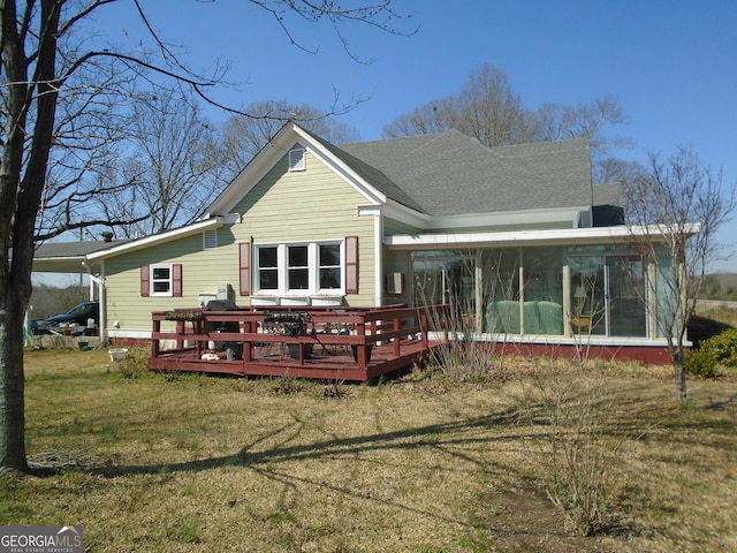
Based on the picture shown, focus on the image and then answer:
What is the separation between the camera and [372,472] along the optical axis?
494 cm

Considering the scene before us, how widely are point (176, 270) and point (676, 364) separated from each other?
12.4m

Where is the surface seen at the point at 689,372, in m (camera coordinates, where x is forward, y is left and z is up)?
(9.86, -6.04, -1.81)

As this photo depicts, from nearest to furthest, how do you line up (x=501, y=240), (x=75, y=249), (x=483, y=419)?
(x=483, y=419) → (x=501, y=240) → (x=75, y=249)

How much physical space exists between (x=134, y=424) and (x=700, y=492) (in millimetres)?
6302

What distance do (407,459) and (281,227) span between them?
30.8 ft

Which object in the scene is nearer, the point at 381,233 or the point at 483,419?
the point at 483,419

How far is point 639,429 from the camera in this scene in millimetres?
6238

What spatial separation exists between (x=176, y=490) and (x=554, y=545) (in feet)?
10.2

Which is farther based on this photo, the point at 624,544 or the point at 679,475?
the point at 679,475

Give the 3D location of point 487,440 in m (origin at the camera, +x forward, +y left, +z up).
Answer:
(5.88, -1.34, -1.85)

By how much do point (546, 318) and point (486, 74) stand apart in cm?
2828

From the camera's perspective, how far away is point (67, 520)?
13.0 ft

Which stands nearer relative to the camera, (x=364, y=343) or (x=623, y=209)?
(x=364, y=343)

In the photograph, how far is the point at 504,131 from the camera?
3459 cm

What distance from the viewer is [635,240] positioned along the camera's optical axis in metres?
8.98

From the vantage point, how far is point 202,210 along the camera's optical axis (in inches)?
1271

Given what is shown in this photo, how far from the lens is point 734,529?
3.81m

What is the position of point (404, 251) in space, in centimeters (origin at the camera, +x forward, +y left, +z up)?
(1327, -92, 63)

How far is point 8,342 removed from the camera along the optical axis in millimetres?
4559

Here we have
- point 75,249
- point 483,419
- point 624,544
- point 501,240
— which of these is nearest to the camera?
point 624,544

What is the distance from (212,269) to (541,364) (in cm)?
912

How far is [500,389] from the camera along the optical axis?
8.58m
